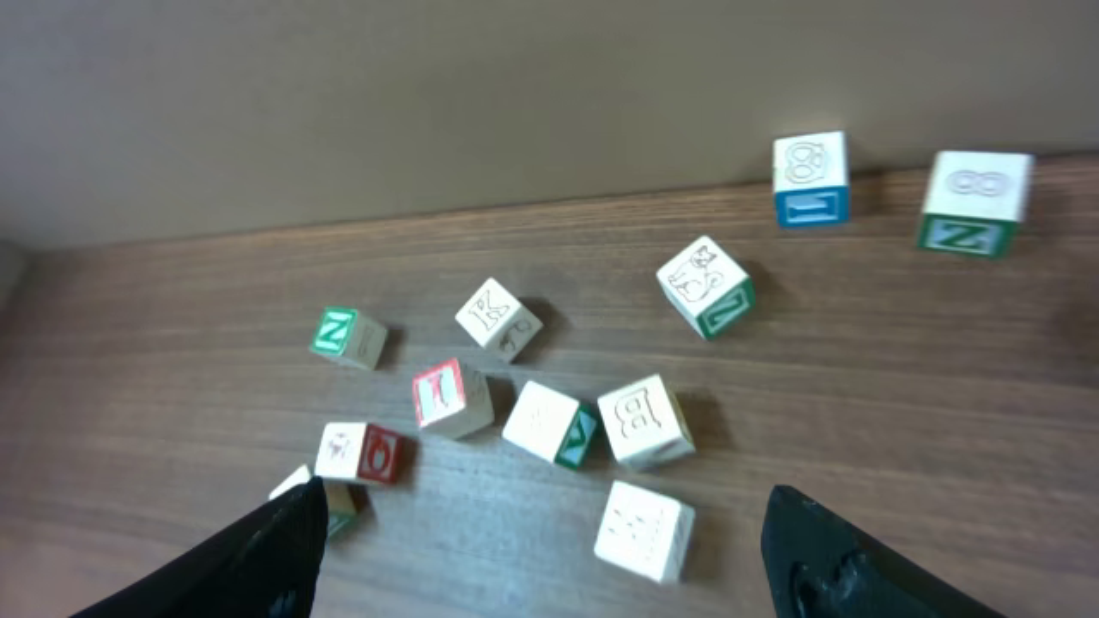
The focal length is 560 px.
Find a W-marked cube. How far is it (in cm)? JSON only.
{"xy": [552, 426], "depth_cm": 25.3}
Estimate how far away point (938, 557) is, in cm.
20.1
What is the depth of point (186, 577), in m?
0.062
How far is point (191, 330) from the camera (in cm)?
46.2
